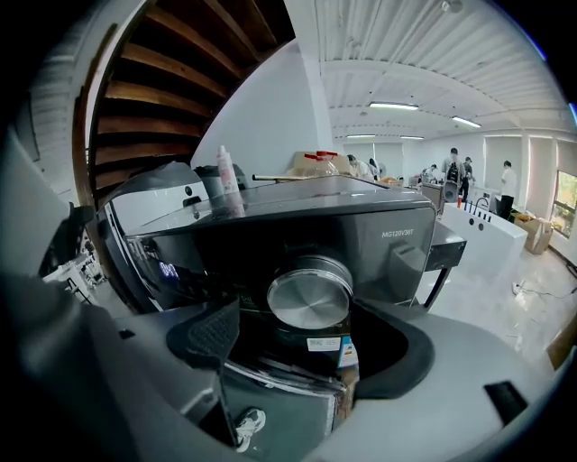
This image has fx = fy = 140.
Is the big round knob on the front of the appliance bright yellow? No, the knob is a silvery metallic colour.
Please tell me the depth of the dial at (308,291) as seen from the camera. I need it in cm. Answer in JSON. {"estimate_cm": 8.6}
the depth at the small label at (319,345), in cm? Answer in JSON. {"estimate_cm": 13.6}
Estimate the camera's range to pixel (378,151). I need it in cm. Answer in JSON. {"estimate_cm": 480.4}
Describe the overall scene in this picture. A wide-angle view shows a gripper reaching toward the front of a dark appliance in a bright indoor room. Wooden stairs rise on the left, and several people stand in the background on the right. The room has white walls, ceiling lights and a shiny floor.
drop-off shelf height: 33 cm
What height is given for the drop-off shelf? The drop-off shelf height is given as 33 cm.
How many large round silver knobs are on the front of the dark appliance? Just one.
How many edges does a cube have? Twelve edges.
